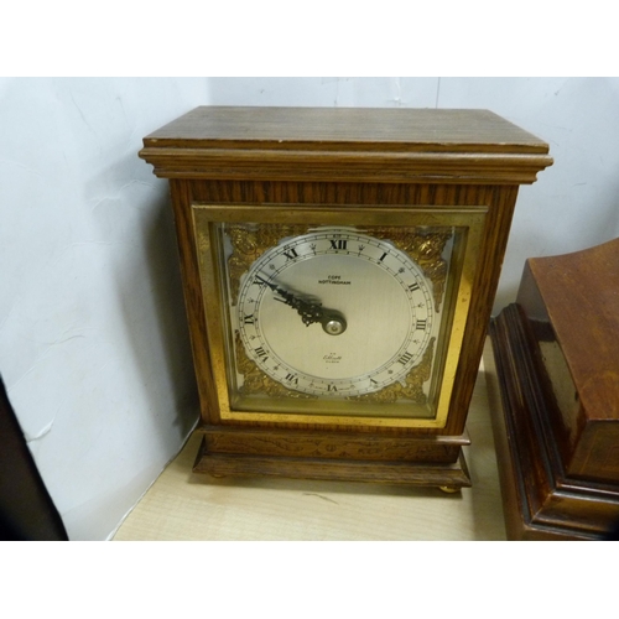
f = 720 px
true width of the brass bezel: 122 millimeters
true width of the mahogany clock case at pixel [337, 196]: 166 millimeters
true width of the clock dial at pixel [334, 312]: 99 millimeters
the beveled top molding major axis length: 171 millimeters
